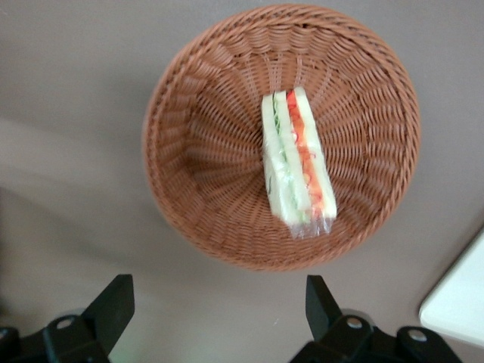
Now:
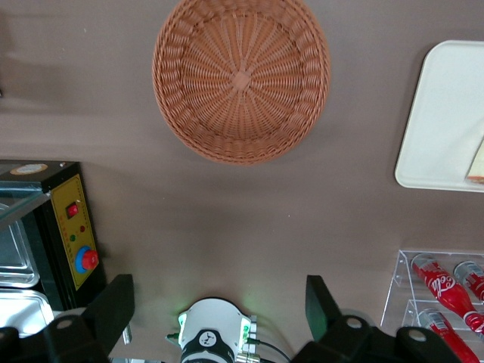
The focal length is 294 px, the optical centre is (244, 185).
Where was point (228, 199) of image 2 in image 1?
[203, 288]
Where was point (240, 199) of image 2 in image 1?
[220, 292]
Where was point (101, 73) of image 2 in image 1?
[63, 72]
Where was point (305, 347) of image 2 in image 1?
on the gripper
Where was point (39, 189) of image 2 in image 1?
out of view
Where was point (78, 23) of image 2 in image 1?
out of view
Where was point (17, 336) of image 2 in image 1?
on the gripper
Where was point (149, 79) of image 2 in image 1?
[139, 106]
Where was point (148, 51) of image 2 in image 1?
[150, 64]
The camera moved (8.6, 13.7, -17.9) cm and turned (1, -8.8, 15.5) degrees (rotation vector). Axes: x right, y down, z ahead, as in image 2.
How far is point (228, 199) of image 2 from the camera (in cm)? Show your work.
In image 1: (203, 288)
Lens distortion: small
With the camera's turn undone = (203, 288) rotated by (-1, 8.8, -15.5) degrees = (278, 295)
Parallax in y = 295 - 199 = 96 px
Pixels from centre = 295 - 185 = 110 px
Depth = (focal length * move down - pixels from centre * move ahead) / parallax = (294 * 13.7 - 110 * (-17.9)) / 96 = (4027.8 - (-1969)) / 96 = 5996.8 / 96 = 62.5 cm
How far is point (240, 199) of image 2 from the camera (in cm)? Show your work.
In image 1: (220, 292)
Lens distortion: small
With the camera's turn undone = (220, 292) rotated by (-1, 8.8, -15.5) degrees = (295, 295)
Parallax in y = 295 - 199 = 96 px
Pixels from centre = 295 - 185 = 110 px
Depth = (focal length * move down - pixels from centre * move ahead) / parallax = (294 * 13.7 - 110 * (-17.9)) / 96 = (4027.8 - (-1969)) / 96 = 5996.8 / 96 = 62.5 cm
